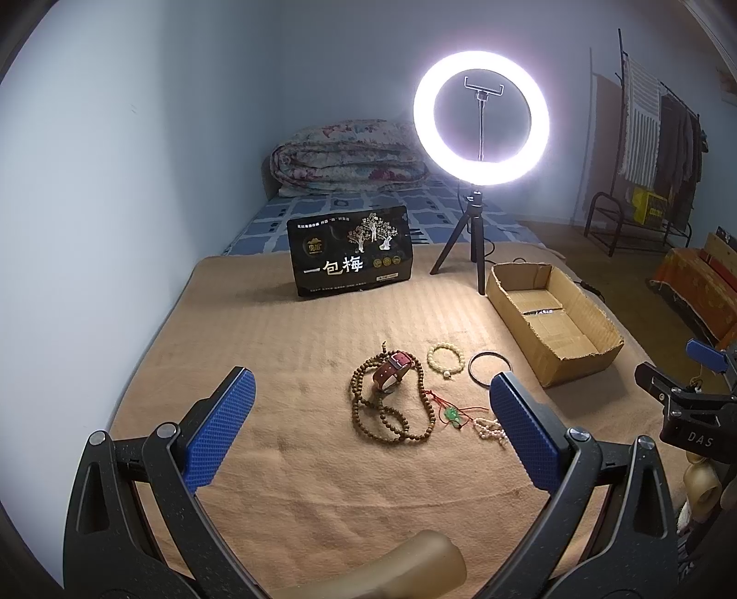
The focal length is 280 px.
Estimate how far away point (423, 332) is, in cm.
45.9
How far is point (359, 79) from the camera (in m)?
1.289
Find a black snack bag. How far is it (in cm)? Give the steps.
Position in the image: (353, 251)
Opposite edges: (291, 259), (412, 241)
Size in pixels = √((412 − 291)² + (259 − 241)²) = 122 px
Real size ≈ 23.8 cm
Distance = focal length × real size / size in pixels = 280 × 23.8 / 122 = 54.6 cm
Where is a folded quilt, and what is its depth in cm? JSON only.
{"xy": [346, 157], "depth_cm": 114.0}
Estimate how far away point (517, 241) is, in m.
0.784
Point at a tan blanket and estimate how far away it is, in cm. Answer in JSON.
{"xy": [286, 341], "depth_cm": 44.4}
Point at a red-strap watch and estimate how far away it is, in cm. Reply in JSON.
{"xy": [392, 369], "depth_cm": 33.4}
